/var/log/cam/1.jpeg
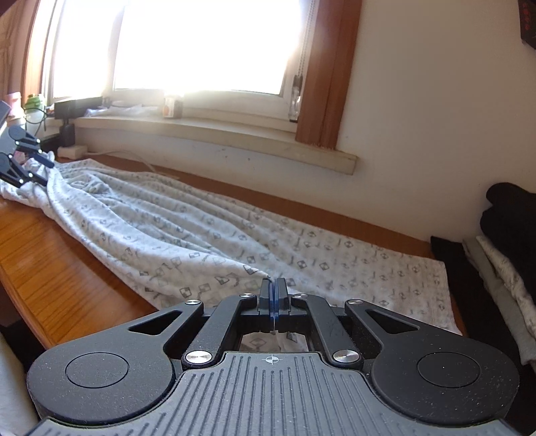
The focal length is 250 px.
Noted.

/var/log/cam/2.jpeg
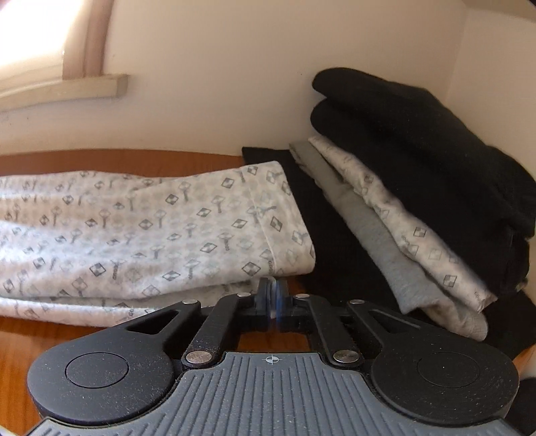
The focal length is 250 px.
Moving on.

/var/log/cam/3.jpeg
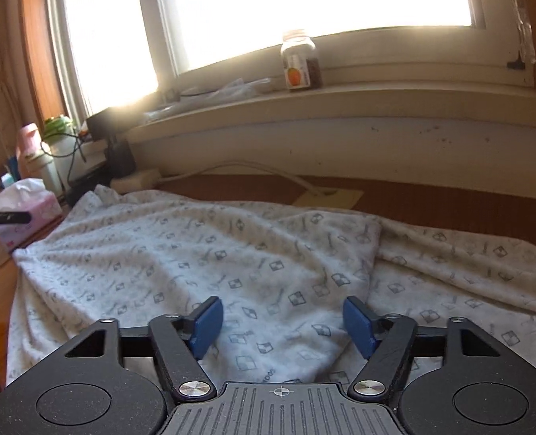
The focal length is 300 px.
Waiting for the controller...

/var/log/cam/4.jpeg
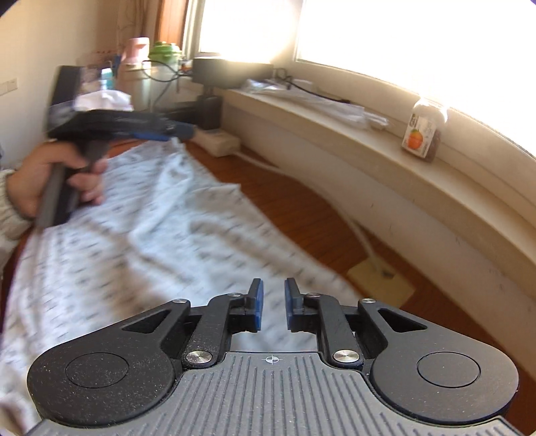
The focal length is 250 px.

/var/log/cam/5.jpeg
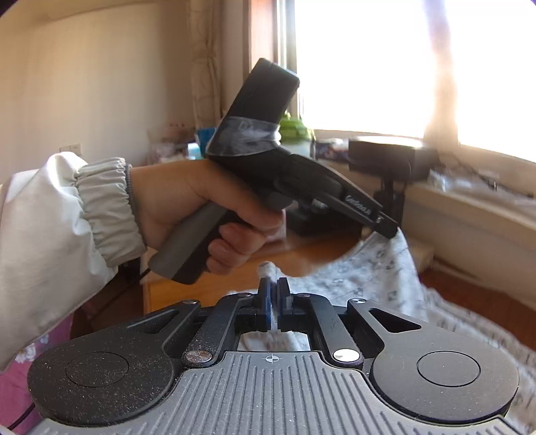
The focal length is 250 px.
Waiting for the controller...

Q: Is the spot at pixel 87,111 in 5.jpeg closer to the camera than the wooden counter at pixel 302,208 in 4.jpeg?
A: No.
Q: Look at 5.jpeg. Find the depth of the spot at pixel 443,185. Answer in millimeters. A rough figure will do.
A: 300mm.
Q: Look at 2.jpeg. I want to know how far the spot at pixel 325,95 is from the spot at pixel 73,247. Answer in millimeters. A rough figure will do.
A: 332mm.
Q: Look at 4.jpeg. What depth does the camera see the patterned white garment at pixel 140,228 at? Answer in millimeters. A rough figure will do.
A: 226mm.
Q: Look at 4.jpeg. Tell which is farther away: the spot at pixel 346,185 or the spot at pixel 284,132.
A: The spot at pixel 284,132.
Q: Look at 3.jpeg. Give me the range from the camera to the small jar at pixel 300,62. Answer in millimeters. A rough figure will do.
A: 339mm.
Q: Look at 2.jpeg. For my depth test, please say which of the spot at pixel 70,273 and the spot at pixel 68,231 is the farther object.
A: The spot at pixel 68,231.
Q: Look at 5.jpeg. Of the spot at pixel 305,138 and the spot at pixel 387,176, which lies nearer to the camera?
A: The spot at pixel 387,176.
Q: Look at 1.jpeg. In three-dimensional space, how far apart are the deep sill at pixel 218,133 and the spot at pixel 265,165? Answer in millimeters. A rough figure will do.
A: 104mm.
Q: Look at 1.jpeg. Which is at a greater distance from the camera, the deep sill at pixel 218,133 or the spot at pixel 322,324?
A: The deep sill at pixel 218,133.
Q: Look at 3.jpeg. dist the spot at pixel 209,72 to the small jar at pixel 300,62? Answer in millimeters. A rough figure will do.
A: 237mm.
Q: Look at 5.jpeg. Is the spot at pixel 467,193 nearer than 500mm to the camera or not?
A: Yes.
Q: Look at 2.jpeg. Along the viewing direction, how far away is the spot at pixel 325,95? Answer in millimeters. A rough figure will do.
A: 304mm.
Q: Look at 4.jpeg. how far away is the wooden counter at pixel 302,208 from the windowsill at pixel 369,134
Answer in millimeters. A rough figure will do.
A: 132mm.
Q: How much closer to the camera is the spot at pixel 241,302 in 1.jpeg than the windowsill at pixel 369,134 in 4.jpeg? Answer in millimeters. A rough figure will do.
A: 194mm.
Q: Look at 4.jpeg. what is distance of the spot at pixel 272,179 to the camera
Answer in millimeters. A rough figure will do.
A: 388mm.
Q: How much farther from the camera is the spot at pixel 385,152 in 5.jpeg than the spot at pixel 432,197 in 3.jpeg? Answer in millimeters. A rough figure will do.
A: 88mm.
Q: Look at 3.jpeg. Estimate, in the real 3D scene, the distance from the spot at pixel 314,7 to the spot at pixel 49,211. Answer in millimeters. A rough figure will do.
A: 614mm.
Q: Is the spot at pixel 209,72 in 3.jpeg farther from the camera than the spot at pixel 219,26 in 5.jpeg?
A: No.
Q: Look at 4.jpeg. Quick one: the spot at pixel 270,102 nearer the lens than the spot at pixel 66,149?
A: No.
